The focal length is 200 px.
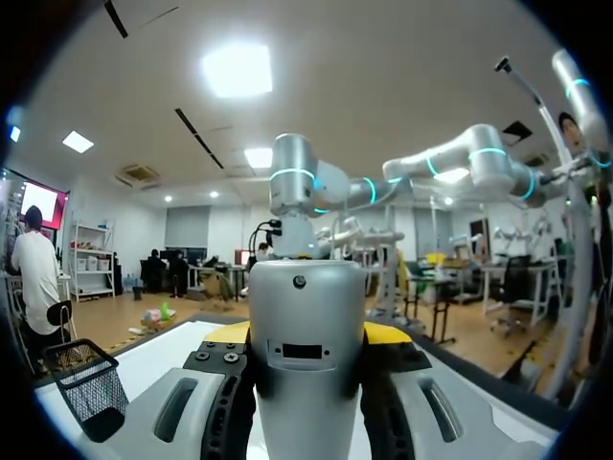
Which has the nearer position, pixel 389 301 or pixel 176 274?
pixel 389 301

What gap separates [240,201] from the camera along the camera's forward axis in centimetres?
496.0

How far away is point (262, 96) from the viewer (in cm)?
173.6

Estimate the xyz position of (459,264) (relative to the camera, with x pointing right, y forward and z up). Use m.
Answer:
(2.915, 3.214, -0.527)

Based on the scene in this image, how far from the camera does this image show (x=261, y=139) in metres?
2.587

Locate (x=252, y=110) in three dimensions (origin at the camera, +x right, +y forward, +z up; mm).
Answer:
(-687, 1958, 1473)

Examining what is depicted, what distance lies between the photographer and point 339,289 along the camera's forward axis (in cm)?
7.2

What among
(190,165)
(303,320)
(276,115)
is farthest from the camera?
(190,165)

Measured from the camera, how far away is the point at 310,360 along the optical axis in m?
0.068

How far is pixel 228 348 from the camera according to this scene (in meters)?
0.073

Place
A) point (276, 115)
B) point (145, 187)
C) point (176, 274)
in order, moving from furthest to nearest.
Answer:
1. point (176, 274)
2. point (145, 187)
3. point (276, 115)

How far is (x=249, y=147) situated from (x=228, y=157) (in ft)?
1.616

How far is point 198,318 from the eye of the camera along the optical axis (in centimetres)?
55.3

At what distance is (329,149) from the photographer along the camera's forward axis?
2.920 metres

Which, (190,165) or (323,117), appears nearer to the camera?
(323,117)

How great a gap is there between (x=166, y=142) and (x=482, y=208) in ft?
23.146

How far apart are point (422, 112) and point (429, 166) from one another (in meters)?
2.018

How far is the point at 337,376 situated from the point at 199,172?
4121 mm

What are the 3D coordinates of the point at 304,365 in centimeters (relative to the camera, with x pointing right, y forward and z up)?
(-0.3, 6.7, -5.0)

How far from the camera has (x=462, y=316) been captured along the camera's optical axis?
2.271m

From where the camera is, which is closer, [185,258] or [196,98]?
[196,98]

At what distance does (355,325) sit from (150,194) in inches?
220.50

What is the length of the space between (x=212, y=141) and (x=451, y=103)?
3174 millimetres
